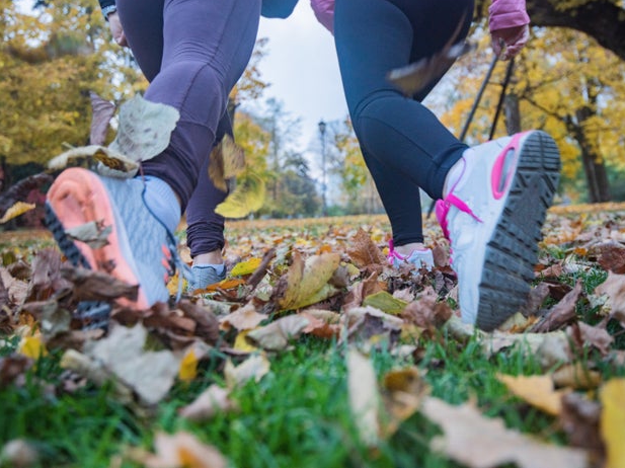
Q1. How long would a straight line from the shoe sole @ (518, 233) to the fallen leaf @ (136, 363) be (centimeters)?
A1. ~51.1 cm.

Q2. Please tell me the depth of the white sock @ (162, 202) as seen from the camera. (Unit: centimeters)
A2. ~92.8 cm.

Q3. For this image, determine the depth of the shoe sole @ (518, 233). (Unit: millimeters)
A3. ~912 mm.

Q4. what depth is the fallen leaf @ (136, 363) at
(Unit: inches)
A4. ~27.5 in.

